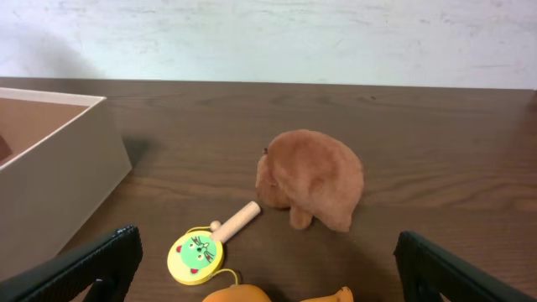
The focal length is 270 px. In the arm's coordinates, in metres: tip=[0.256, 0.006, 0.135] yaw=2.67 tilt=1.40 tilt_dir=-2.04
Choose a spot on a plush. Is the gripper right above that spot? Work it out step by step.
Plush: pixel (310, 174)
Where the gripper would land: below the picture
Gap right in the picture ≈ 0.036 m
Gap up in the picture ≈ 0.132 m
Picture right, in the arm's axes = (cos(yaw), sin(yaw)) = (cos(2.67), sin(2.67)) = (-0.891, 0.454)
Picture up, in the arm's axes = (-sin(yaw), cos(yaw)) = (-0.454, -0.891)
Move = gap right · picture right + gap up · picture up = 0.036 · (-0.891, 0.454) + 0.132 · (-0.454, -0.891) = (-0.092, -0.101) m
New position = tip + move = (0.256, 0.006) + (-0.092, -0.101) = (0.164, -0.095) m
Length of the move = √((-0.092)² + (-0.101)²) = 0.137 m
Lined up (within 0.02 m)? 0.137 ≥ 0.02, so no
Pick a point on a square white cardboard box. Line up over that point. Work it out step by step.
Square white cardboard box: pixel (65, 164)
Where the gripper would land: below the picture
Gap right in the picture ≈ -0.190 m
Gap up in the picture ≈ 0.141 m
Picture right, in the arm's axes = (cos(yaw), sin(yaw)) = (cos(2.67), sin(2.67)) = (-0.891, 0.454)
Picture up, in the arm's axes = (-sin(yaw), cos(yaw)) = (-0.454, -0.891)
Move = gap right · picture right + gap up · picture up = -0.190 · (-0.891, 0.454) + 0.141 · (-0.454, -0.891) = (0.105, -0.212) m
New position = tip + move = (0.256, 0.006) + (0.105, -0.212) = (0.361, -0.206) m
Length of the move = √(0.105² + (-0.212)²) = 0.237 m
Lined up already (within 0.02 m)? 0.237 ≥ 0.02, so no
